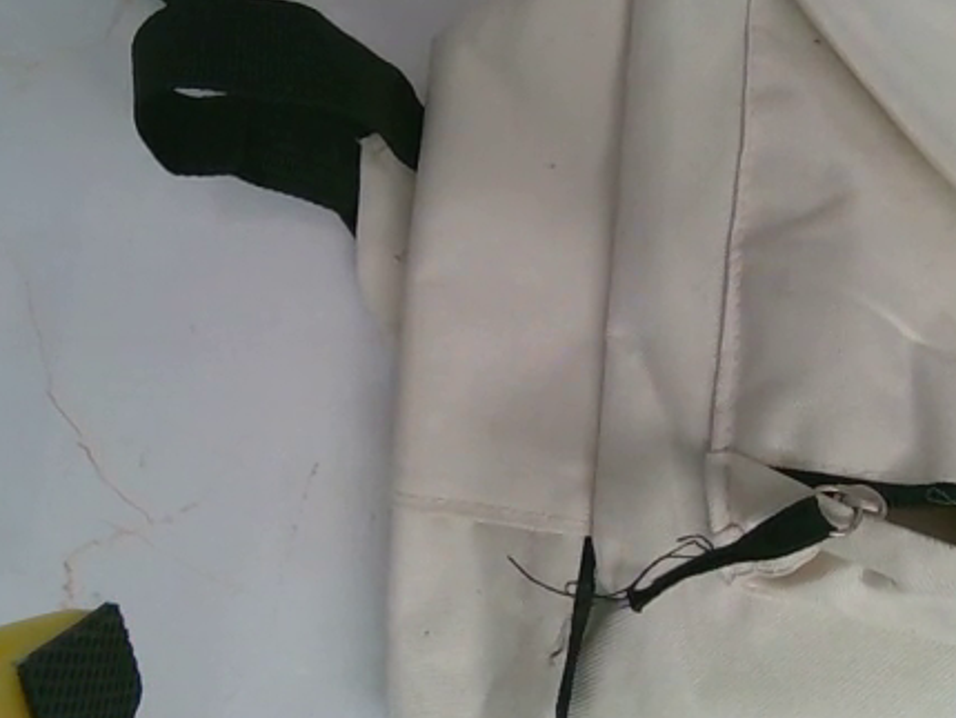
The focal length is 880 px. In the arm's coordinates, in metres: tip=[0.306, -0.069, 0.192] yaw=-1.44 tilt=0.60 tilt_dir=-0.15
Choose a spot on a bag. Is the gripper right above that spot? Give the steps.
Bag: pixel (819, 290)
Where the gripper would land: (462, 524)
Offset right in the image: about 0.082 m
Offset up in the image: about 0.057 m
Image right, in the arm's axes = (cos(yaw), sin(yaw)) = (cos(-1.44), sin(-1.44)) = (0.130, -0.991)
Image up, in the arm's axes = (-sin(yaw), cos(yaw)) = (0.991, 0.130)
Move = offset right * image right + offset up * image up = 0.082 * (0.130, -0.991) + 0.057 * (0.991, 0.130) = (0.067, -0.074) m
Target = tip + move = (0.306, -0.069) + (0.067, -0.074) = (0.373, -0.143) m
Distance to move = sqrt(0.067^2 + (-0.074)^2) = 0.100 m
Lined up (within 0.02 m)? 0.100 >= 0.02, so no
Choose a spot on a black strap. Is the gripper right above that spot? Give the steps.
Black strap: pixel (256, 90)
Where the gripper would land: (462, 524)
Offset right in the image: about -0.053 m
Offset up in the image: about 0.109 m
Image right, in the arm's axes = (cos(yaw), sin(yaw)) = (cos(-1.44), sin(-1.44)) = (0.130, -0.991)
Image up, in the arm's axes = (-sin(yaw), cos(yaw)) = (0.991, 0.130)
Move = offset right * image right + offset up * image up = -0.053 * (0.130, -0.991) + 0.109 * (0.991, 0.130) = (0.101, 0.067) m
Target = tip + move = (0.306, -0.069) + (0.101, 0.067) = (0.407, -0.002) m
Distance to move = sqrt(0.101^2 + 0.067^2) = 0.121 m
Lined up (within 0.02 m)? 0.121 >= 0.02, so no
